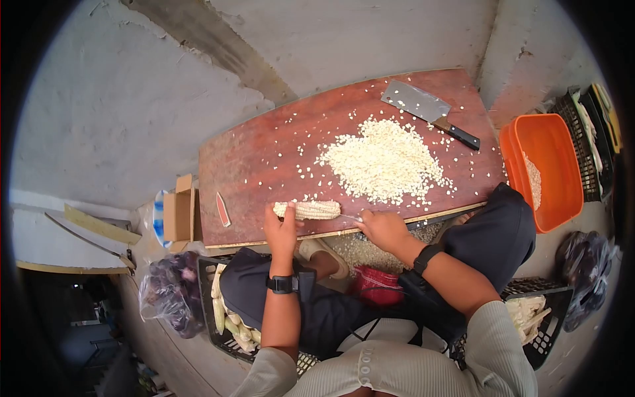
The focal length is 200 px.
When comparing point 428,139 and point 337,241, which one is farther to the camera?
point 337,241

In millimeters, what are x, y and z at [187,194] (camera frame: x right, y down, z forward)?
(-641, -27, 853)

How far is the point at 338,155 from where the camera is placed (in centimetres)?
49.7

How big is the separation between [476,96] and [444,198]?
0.333m

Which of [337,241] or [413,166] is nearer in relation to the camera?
[413,166]

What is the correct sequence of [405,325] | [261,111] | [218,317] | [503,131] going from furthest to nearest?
[218,317] → [261,111] → [503,131] → [405,325]

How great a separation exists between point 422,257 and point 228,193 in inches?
22.54

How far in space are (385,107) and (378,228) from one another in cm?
31.9

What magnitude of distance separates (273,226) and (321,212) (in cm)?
11.1

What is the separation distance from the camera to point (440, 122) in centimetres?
41.7

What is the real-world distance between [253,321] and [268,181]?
0.377 meters

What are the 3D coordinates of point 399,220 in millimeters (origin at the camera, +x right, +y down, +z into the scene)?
(169, 43, 394)

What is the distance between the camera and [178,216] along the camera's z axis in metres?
0.864

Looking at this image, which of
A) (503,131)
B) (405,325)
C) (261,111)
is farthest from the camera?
(261,111)

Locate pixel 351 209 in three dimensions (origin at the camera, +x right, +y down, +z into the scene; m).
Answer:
(0.083, 0.023, 0.493)

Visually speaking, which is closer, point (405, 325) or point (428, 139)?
point (405, 325)

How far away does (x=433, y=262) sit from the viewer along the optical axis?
31.2 centimetres

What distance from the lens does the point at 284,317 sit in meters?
0.349

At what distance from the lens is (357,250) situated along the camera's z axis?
745 millimetres

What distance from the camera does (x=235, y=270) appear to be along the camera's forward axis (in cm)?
40.3

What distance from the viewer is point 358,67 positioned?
1.538ft

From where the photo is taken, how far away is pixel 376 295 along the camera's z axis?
1.750 ft

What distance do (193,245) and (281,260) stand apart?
894mm
